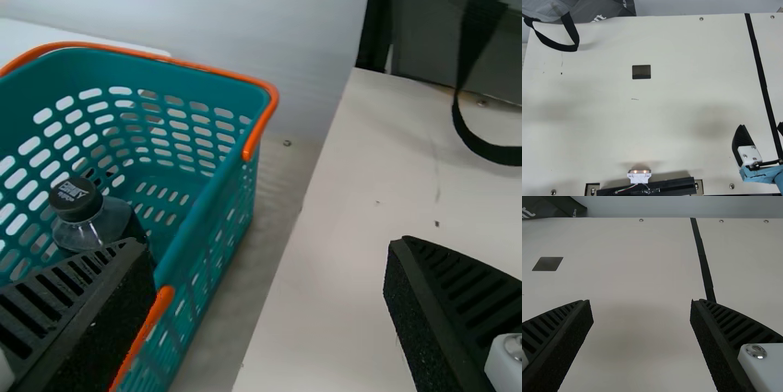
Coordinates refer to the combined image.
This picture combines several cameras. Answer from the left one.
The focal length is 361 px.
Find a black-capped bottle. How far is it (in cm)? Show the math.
Pixel: (95, 225)
Endpoints: (58, 218), (131, 207)
Size in the image = sqrt((131 - 58)^2 + (218 - 207)^2) = 74 px
Actual size ≈ 6.6 cm
Distance = focal length * actual size / size in the image = 361 * 6.6 / 74 = 32.2 cm
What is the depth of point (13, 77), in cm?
35.3
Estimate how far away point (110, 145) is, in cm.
48.2
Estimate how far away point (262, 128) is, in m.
0.32
